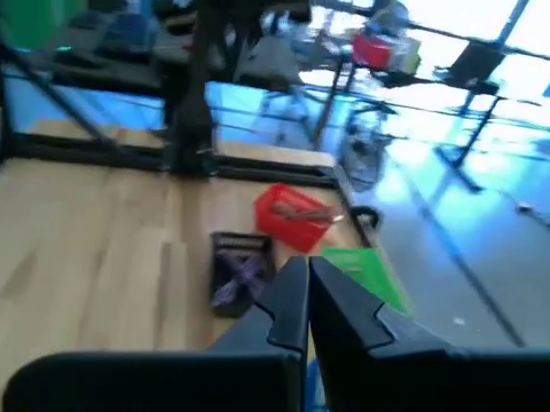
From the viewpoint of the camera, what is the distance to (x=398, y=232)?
2.43m

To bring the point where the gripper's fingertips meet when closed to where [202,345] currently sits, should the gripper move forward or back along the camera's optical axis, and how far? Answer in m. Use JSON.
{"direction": "forward", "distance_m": 0.427}

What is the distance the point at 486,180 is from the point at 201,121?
3.31 meters

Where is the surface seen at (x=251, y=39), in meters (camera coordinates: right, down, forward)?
(-0.028, -0.196, 0.434)

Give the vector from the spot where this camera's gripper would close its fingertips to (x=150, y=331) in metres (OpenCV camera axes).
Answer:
(-0.190, 0.162, 0.424)

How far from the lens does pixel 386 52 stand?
229.8cm

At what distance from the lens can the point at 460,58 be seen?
265.5cm

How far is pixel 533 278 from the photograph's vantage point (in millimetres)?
2368

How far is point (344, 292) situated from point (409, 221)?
8.700 ft

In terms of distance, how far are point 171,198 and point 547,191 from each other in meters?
3.86

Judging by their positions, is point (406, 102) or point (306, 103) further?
point (406, 102)

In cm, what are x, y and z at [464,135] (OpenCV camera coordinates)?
(203.5, -75.6, 395.2)

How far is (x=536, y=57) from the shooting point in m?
4.24

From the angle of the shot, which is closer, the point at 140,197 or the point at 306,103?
the point at 140,197

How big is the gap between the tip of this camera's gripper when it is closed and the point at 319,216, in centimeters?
61.9

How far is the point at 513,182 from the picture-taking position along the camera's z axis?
11.290 ft

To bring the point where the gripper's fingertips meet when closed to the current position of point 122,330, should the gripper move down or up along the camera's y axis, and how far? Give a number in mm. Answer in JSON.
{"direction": "down", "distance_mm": 158}

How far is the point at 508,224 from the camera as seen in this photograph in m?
2.83

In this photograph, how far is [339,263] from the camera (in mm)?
671

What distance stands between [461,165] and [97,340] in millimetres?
3576

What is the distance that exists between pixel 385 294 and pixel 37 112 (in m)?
0.90

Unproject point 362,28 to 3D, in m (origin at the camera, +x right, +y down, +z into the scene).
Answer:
(0.551, -1.121, 2.321)

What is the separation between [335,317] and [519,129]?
18.225 ft

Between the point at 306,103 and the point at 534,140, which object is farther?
the point at 534,140

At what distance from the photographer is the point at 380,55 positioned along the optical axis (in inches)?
90.93

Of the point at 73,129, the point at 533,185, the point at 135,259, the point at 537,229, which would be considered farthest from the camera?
the point at 533,185

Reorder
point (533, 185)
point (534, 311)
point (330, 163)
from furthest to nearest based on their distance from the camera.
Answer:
point (533, 185) > point (534, 311) > point (330, 163)
